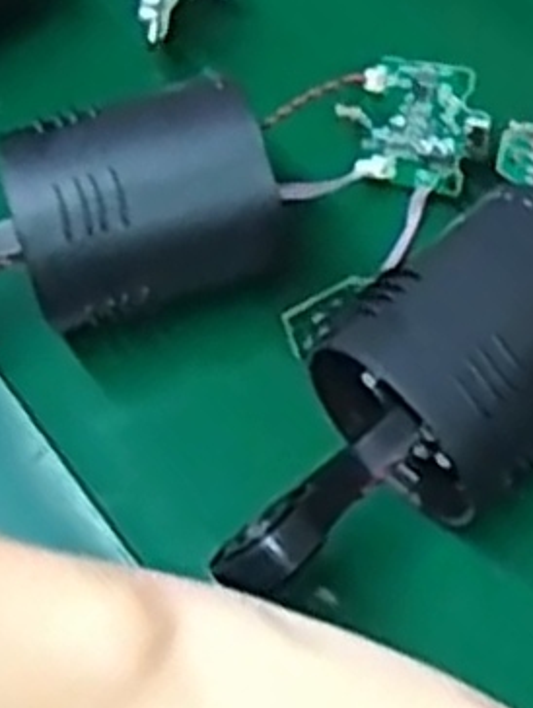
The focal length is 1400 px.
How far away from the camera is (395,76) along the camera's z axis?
39.6 cm

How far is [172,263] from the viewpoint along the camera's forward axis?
14.45 inches

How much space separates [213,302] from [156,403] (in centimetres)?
4.6

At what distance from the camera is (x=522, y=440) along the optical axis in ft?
1.07

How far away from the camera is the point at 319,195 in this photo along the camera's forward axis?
1.275ft

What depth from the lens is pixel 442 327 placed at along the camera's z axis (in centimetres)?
32.5

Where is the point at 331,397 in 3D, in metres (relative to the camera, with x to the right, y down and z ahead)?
(0.016, 0.010, 0.348)

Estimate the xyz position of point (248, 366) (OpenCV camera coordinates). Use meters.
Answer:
(-0.005, 0.003, 0.424)

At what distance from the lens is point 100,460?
433 millimetres

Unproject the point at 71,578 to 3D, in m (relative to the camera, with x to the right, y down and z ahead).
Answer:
(-0.033, 0.038, 0.255)

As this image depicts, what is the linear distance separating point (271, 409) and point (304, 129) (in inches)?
3.65

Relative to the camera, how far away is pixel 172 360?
406 millimetres

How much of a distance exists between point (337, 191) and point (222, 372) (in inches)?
2.60

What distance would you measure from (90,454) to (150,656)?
0.18 meters

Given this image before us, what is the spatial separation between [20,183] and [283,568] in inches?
4.55

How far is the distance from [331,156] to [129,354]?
82mm

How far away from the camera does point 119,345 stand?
38.7 centimetres

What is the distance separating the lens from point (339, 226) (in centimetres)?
40.1
